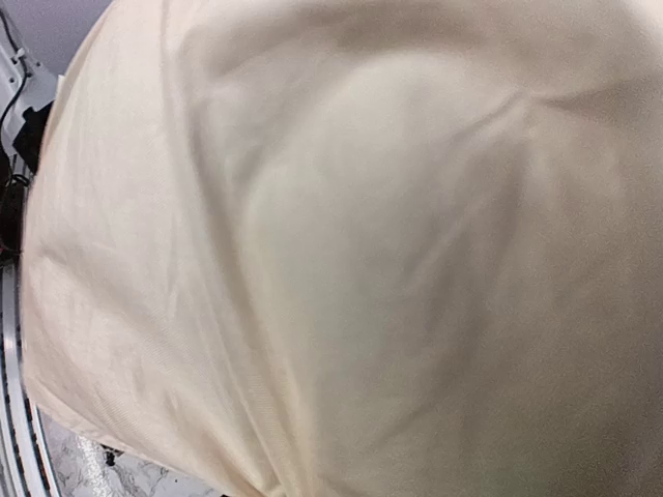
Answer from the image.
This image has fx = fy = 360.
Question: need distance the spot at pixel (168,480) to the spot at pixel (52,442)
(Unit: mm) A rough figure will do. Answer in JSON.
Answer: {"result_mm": 145}

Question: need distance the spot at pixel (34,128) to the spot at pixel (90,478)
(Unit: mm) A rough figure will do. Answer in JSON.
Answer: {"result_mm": 355}

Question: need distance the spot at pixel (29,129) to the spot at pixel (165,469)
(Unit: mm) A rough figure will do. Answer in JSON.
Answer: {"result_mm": 359}

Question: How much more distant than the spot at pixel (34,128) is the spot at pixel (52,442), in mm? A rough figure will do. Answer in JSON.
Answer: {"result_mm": 40}

